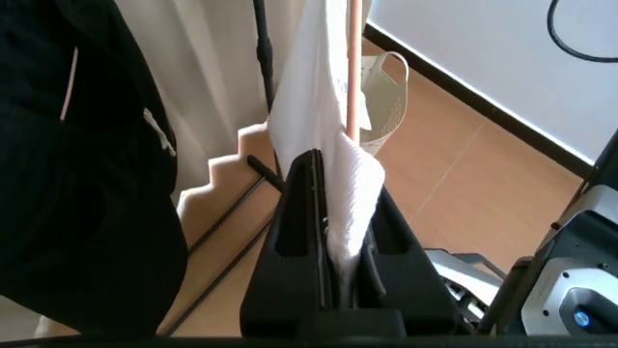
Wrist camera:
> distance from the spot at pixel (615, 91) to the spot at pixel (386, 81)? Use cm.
It's about 77.6 cm.
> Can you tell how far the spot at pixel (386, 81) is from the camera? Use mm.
Approximately 1265 mm.
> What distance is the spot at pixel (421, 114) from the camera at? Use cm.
Its depth is about 153.4 cm.
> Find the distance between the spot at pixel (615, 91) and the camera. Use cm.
Its depth is about 107.7 cm.
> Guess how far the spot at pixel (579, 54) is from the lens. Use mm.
1065 mm or so.
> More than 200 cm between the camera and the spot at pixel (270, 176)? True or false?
false
